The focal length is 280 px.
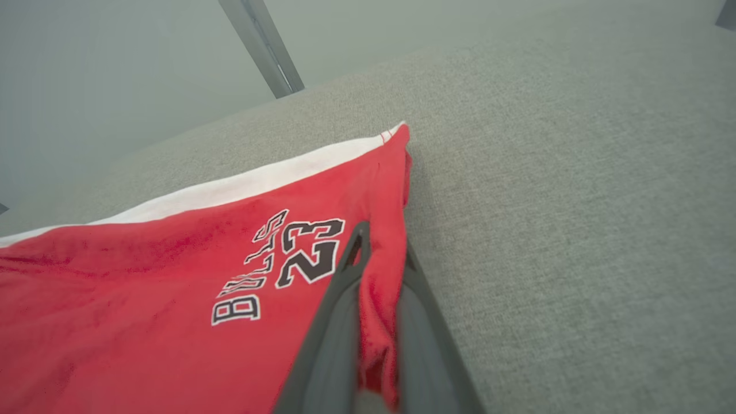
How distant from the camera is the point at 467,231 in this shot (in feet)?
0.462

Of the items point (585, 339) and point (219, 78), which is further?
point (219, 78)

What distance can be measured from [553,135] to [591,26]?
0.158 metres

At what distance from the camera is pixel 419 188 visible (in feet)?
0.543

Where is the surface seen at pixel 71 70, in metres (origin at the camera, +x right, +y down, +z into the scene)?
(-0.580, -0.264, 0.528)

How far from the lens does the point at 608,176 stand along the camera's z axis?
5.49 inches

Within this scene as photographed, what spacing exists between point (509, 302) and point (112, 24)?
72.7 cm

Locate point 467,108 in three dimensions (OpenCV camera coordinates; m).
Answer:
(0.072, -0.069, 0.204)

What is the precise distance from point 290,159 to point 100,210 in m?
0.204

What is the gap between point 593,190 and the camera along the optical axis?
0.450ft

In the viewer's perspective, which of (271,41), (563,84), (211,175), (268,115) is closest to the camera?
(563,84)

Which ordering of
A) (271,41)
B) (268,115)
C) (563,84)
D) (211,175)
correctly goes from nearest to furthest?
(563,84), (211,175), (268,115), (271,41)

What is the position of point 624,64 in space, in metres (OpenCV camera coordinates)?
(0.182, -0.100, 0.193)

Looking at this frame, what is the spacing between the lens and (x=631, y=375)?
92mm

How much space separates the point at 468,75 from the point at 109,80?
69.3 cm

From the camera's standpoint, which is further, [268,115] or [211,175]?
[268,115]

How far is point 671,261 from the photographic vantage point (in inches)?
4.30

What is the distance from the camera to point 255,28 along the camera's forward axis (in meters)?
0.510

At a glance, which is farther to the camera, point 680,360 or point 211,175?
point 211,175

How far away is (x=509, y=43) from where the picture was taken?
253 mm

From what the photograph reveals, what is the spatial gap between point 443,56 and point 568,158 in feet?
0.557

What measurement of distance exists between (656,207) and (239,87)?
64.8 centimetres

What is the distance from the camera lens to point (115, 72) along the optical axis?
540 millimetres
